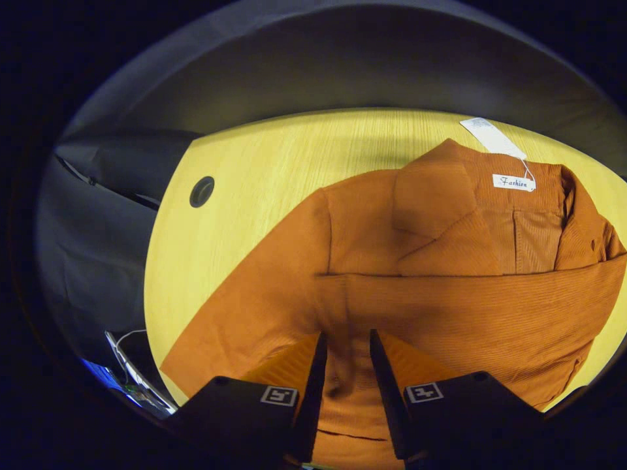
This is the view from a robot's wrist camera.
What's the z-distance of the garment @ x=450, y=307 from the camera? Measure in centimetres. Approximately 12.3 cm.
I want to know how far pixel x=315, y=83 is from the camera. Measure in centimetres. Around 17.8 cm.
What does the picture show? A gripper is held over a rust-orange corduroy jacket with a tag, lying on a light wooden table.
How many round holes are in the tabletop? One hole.
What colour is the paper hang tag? The hang tag is white.
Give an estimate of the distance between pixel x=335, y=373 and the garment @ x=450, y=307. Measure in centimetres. My estimate is 11.6 cm.
